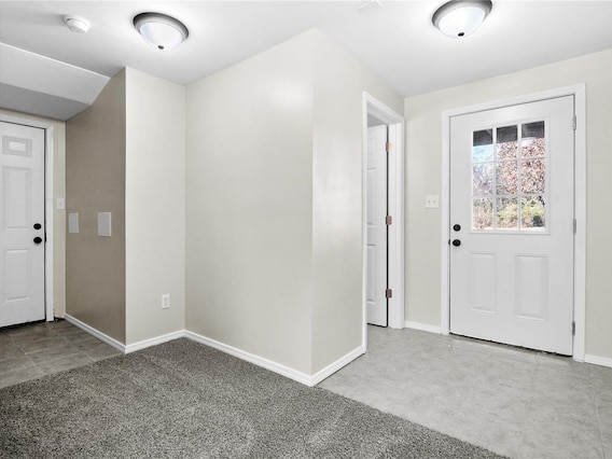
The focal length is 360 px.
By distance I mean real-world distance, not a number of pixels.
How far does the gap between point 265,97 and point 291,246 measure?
110cm

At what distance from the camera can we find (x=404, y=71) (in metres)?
2.94

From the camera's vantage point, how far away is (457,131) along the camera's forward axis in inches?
127

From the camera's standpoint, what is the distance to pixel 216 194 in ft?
9.72

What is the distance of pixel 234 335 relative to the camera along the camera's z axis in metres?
2.83

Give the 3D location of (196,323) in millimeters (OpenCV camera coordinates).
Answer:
(-973, 839, 3179)

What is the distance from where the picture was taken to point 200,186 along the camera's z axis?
3114 millimetres

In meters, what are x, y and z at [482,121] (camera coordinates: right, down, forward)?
(1.54, -0.95, 3.10)

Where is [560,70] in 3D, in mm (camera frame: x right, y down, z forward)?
(1965, -1225, 2730)

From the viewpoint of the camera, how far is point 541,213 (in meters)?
2.84

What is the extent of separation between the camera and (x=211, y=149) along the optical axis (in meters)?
3.00

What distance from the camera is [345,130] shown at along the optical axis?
8.51ft

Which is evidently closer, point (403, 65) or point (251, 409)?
point (251, 409)

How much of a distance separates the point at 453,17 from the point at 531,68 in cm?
126

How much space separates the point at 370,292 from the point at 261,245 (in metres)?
1.56

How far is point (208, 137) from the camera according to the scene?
120 inches

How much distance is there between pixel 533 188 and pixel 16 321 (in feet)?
16.3

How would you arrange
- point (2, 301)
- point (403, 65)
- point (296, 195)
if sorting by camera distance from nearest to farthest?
1. point (296, 195)
2. point (403, 65)
3. point (2, 301)

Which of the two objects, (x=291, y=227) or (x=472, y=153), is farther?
(x=472, y=153)

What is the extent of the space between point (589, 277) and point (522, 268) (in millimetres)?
442

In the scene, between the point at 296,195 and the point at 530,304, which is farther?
the point at 530,304

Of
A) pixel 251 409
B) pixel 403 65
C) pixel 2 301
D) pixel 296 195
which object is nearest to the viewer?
pixel 251 409

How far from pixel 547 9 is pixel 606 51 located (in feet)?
2.88
